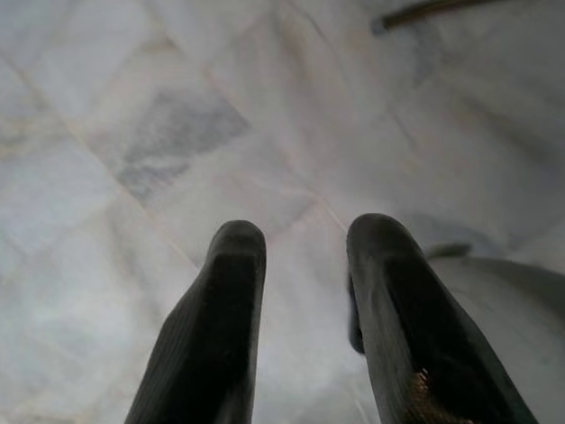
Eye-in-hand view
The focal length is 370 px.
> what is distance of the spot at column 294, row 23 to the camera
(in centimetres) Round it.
About 65 centimetres
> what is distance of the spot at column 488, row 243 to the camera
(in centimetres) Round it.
About 62 centimetres
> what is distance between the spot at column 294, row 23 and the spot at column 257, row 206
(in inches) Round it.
About 13 inches
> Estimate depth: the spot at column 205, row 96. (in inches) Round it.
About 26 inches
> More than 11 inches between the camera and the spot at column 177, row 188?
Yes
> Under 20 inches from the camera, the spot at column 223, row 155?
No
